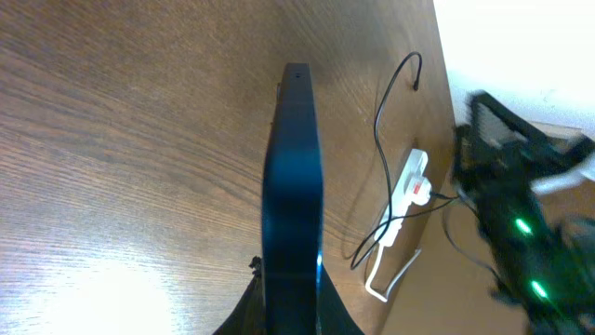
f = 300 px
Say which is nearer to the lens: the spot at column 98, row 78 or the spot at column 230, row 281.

The spot at column 98, row 78 is the nearer one.

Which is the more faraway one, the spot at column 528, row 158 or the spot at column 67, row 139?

The spot at column 528, row 158 is farther.

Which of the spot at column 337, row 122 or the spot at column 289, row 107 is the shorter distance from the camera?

Should be the spot at column 289, row 107.

